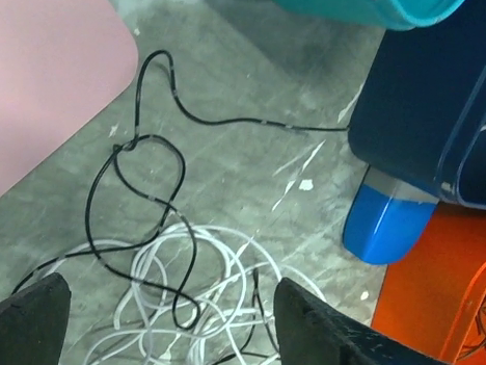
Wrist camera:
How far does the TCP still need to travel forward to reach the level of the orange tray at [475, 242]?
7.2 cm

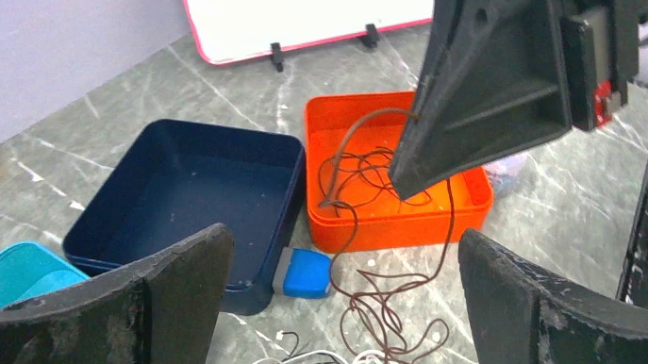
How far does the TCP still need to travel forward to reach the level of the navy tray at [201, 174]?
23.1 cm

